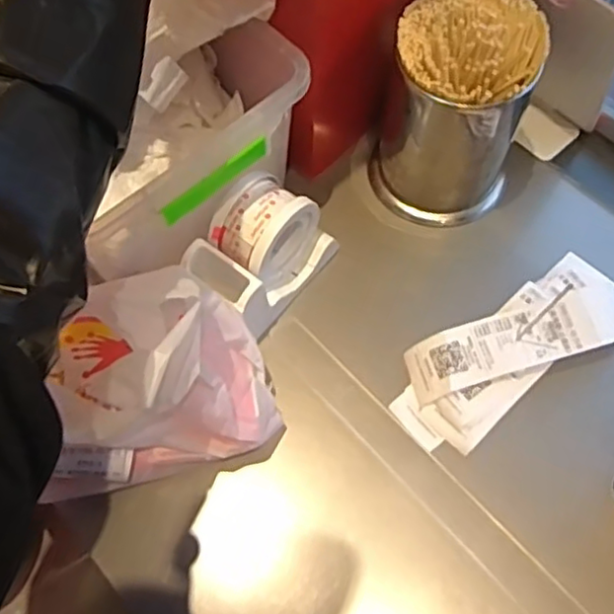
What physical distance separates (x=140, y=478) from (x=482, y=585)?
291 mm

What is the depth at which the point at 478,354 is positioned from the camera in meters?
0.593

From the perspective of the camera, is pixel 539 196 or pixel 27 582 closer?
pixel 27 582

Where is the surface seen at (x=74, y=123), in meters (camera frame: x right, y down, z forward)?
(-0.113, -0.089, 0.314)

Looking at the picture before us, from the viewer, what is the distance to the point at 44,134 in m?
0.304

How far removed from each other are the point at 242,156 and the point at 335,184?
21.0 centimetres

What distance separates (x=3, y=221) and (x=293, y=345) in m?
0.364

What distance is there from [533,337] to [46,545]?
1.596ft

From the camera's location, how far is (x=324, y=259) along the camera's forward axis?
65.6 centimetres

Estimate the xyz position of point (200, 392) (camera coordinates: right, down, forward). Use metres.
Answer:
(-0.080, 0.065, 0.490)

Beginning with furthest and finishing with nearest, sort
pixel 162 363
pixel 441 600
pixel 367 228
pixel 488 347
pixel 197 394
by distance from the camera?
1. pixel 367 228
2. pixel 488 347
3. pixel 441 600
4. pixel 197 394
5. pixel 162 363

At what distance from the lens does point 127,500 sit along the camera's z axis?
1.851 feet

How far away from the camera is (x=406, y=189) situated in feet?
2.226

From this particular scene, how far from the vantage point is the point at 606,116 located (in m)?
0.717

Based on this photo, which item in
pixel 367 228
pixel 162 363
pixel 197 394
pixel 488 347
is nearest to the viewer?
pixel 162 363

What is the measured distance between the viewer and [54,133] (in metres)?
0.307

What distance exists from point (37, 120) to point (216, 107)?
1.251ft

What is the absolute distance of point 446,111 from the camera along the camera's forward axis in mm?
580

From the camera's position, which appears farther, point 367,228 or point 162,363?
point 367,228

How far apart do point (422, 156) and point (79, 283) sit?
41.2 cm

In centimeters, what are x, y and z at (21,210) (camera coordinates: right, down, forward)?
(-13.3, -4.5, 29.8)

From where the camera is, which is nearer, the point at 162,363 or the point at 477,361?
the point at 162,363

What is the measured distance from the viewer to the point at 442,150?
616 millimetres
